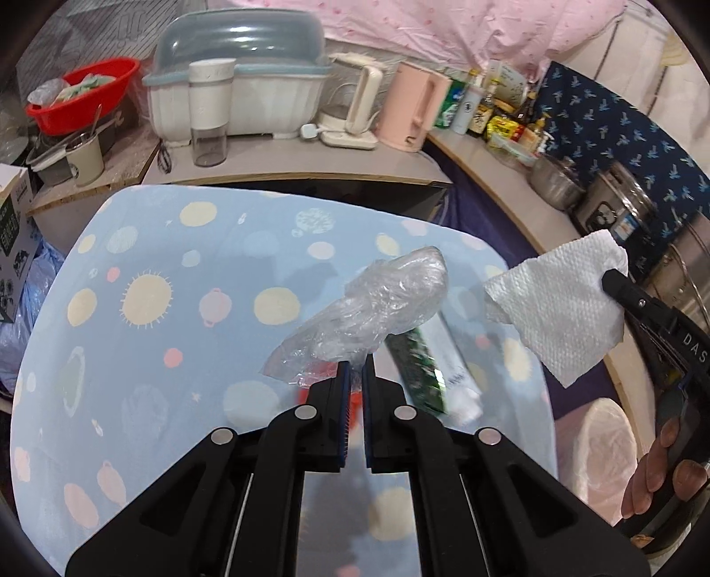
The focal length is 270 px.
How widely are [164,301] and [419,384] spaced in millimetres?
260

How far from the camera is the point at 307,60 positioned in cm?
42.2

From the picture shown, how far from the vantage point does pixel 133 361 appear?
185 millimetres

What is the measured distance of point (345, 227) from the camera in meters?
0.350

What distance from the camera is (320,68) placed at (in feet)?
1.395

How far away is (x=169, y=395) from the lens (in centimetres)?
18.2

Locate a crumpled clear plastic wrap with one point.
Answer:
(378, 310)

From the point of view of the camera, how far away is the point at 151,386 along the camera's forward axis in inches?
7.07

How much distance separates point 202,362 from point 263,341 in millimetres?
62

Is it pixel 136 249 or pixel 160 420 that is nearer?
pixel 160 420

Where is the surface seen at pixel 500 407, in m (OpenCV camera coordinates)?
(0.165, 0.136, 0.260)

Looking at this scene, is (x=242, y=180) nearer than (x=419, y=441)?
No

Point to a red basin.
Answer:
(80, 93)

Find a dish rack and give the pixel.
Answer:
(238,89)

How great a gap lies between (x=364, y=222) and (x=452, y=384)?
0.241 m

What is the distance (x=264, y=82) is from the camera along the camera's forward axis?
1.289ft

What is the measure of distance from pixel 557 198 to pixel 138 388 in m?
0.966

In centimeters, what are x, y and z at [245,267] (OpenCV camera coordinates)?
(-12.1, -2.3, 28.0)

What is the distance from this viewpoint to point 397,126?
0.614 m

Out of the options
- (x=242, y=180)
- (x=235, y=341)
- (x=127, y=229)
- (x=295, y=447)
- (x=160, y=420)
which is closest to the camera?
(x=295, y=447)

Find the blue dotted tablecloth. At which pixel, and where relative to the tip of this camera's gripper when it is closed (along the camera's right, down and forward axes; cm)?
(176, 275), offset (-19.3, -4.8, 11.9)
